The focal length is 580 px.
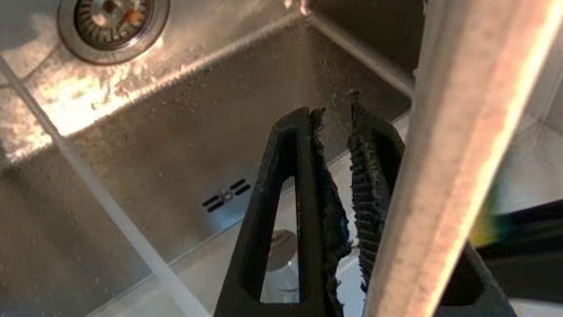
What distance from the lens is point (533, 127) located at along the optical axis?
0.75m

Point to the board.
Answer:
[476, 120]

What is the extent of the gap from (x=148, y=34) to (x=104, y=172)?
0.15 m

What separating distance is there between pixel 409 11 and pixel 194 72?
0.26 metres

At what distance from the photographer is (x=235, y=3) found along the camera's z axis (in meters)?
0.66

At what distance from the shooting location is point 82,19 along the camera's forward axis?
557 mm

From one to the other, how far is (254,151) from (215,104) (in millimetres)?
85

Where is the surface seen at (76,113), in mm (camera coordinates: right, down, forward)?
(-219, -48, 614)

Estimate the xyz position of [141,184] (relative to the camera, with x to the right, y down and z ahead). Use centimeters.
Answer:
(-14.2, 2.6, 58.5)

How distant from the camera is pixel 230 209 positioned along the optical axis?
56.3cm

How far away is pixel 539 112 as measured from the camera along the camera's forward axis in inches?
29.28

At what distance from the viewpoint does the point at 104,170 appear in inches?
23.37

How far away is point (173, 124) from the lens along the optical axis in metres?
0.63

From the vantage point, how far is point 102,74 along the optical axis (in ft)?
2.00

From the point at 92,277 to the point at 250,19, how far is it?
346mm

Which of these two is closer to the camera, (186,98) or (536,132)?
(186,98)
